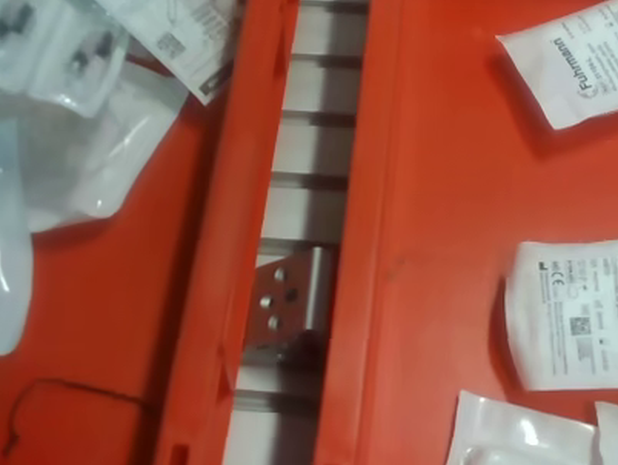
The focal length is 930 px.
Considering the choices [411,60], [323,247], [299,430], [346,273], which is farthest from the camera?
[411,60]

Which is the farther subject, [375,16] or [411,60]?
[411,60]

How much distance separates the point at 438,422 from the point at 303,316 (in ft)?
0.26

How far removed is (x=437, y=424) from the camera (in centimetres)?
42.6

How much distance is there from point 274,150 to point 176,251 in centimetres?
7.4

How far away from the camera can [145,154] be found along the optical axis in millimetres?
485

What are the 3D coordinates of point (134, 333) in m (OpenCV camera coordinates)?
(-0.082, 0.048, 0.445)

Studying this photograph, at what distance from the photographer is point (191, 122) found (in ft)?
1.64

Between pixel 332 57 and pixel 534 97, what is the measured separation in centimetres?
11.4

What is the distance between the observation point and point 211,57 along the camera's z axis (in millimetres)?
495

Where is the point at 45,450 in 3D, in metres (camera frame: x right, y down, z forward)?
(-0.116, 0.096, 0.420)

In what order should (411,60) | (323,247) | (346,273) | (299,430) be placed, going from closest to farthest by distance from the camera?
(346,273)
(299,430)
(323,247)
(411,60)

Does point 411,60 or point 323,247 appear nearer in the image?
point 323,247

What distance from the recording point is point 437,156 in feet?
1.61

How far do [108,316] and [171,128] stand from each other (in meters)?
0.11

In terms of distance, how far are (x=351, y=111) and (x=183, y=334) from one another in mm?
190

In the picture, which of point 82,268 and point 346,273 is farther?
point 82,268

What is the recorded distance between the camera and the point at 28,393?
432mm

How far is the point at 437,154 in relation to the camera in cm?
49.1

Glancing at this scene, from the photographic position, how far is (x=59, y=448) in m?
0.42

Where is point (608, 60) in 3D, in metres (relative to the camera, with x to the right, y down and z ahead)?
(0.155, -0.089, 0.485)

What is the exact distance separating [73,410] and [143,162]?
0.13 metres

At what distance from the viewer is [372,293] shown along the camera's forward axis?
376 millimetres
